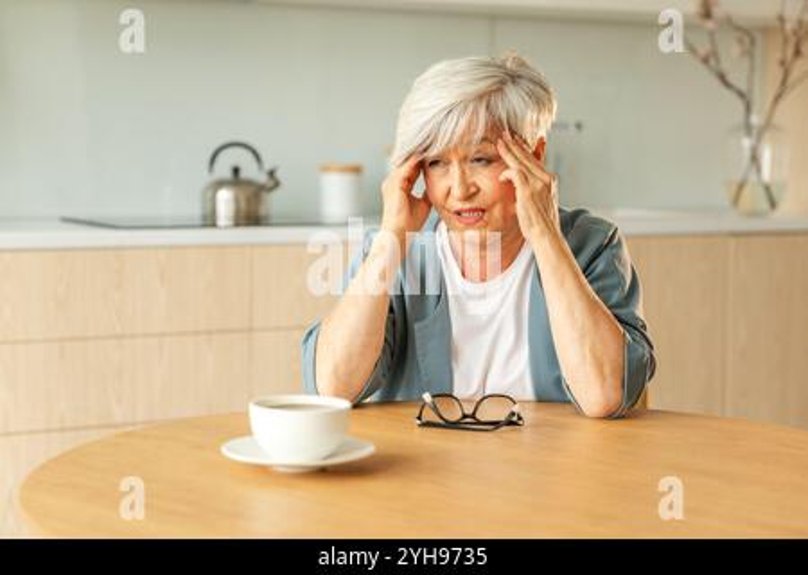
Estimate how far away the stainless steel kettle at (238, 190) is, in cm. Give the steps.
Opposite edges: (241, 141), (241, 226)
Real size ≈ 23.4 cm
Size in the image = 226 - 141 = 85 px
Focal length ≈ 1420 px
Depth = focal length × real size / size in the image = 1420 × 23.4 / 85 = 390.9 cm
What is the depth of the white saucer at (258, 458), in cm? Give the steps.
Opposite edges: (220, 451), (373, 453)
Real size ≈ 18.0 cm
Size in the image = √((373 - 220)² + (453 - 451)²) = 153 px
Depth = focal length × real size / size in the image = 1420 × 18.0 / 153 = 167.1 cm
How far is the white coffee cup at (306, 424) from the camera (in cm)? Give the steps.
Opposite edges: (250, 428), (348, 428)
Real size ≈ 11.3 cm
Size in the image = 348 - 250 = 98 px
Depth = focal length × real size / size in the image = 1420 × 11.3 / 98 = 163.7 cm
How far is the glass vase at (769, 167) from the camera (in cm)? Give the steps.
Opposite edges: (743, 129), (743, 214)
Real size ≈ 28.3 cm
Size in the image = 214 - 129 = 85 px
Depth = focal length × real size / size in the image = 1420 × 28.3 / 85 = 472.8 cm
